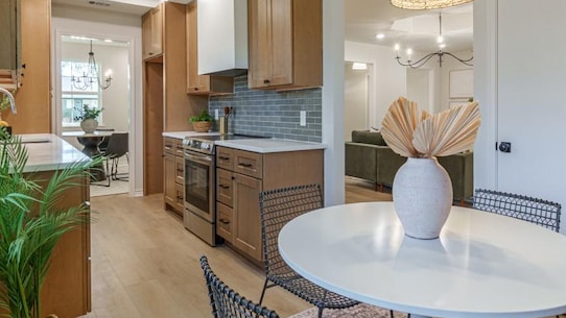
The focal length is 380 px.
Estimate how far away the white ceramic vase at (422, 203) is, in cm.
125.8
